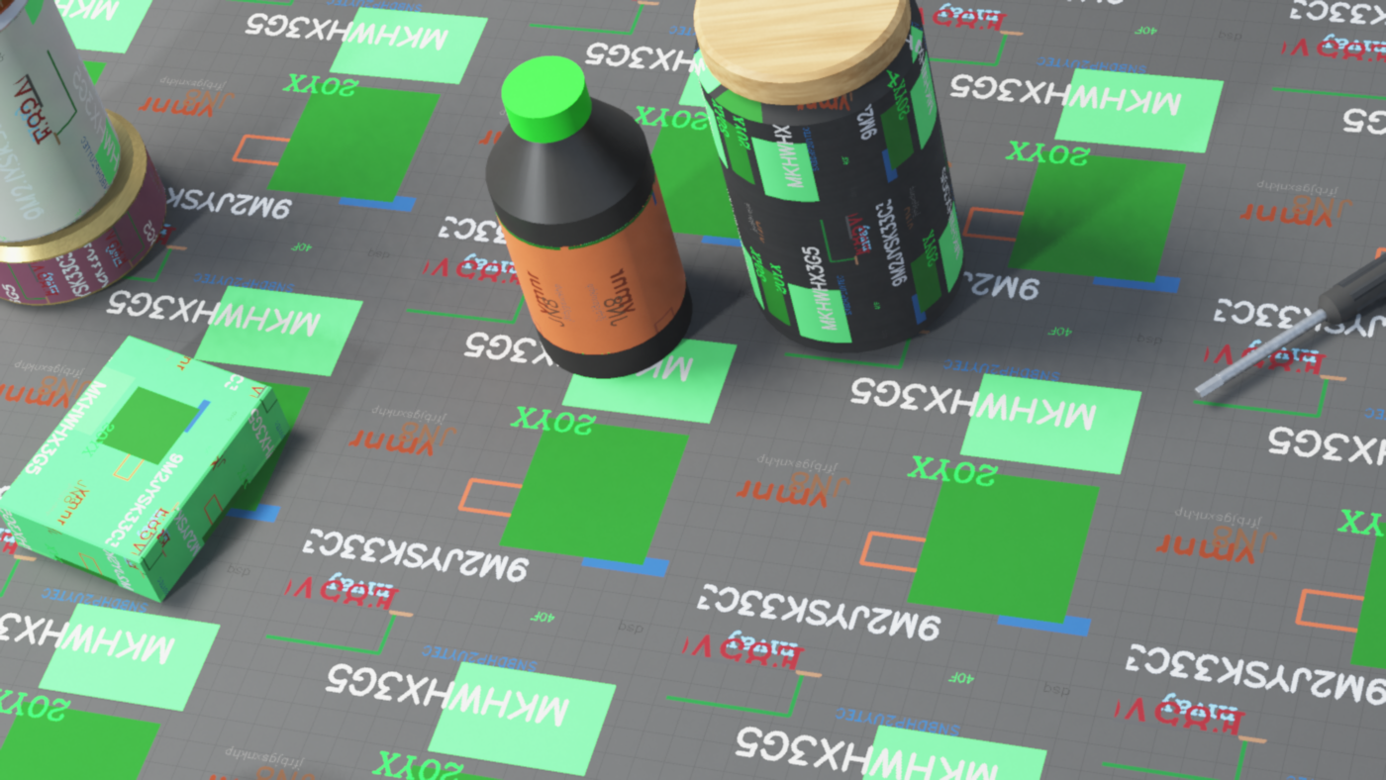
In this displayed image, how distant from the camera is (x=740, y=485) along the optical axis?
3.984 ft

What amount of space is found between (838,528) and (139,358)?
0.926ft

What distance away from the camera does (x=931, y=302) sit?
1.23m

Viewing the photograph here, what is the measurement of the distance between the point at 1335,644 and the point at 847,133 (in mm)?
241

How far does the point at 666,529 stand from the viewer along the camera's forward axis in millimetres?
1208

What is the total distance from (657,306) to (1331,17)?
296mm

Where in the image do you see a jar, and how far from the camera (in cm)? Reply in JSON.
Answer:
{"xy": [833, 165], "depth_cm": 115.6}

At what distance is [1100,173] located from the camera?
4.188ft

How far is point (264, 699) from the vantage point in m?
1.19

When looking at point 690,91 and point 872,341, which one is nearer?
point 872,341

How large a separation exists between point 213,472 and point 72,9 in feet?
0.99

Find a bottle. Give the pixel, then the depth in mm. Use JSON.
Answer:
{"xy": [586, 225], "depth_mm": 1191}

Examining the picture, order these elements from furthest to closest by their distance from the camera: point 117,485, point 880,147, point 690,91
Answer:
point 690,91, point 117,485, point 880,147

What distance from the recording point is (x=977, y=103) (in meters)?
1.31

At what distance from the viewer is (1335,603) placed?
113.6 centimetres

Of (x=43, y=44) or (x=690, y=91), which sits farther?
(x=690, y=91)

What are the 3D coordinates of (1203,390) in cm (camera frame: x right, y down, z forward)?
(18.3, 0.0, 119.2)

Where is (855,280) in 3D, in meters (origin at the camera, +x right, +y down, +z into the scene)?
(0.059, -0.040, 1.204)

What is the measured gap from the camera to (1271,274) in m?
1.23
